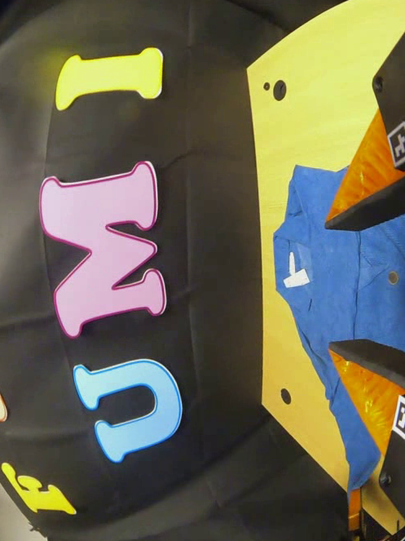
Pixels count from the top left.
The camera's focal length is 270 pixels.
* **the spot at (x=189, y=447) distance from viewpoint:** 0.730 m.
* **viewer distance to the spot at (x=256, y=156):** 0.691 m.
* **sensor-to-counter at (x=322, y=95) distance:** 0.391 m.
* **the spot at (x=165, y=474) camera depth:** 0.693 m.
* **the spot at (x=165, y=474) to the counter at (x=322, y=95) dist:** 1.183 m.
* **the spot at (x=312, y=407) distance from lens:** 0.579 m.
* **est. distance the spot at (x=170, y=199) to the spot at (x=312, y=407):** 0.684 m.
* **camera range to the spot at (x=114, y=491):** 0.607 m.
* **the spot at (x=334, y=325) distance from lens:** 0.449 m.
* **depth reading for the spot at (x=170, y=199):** 0.600 m.
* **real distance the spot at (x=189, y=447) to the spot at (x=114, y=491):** 0.366 m.
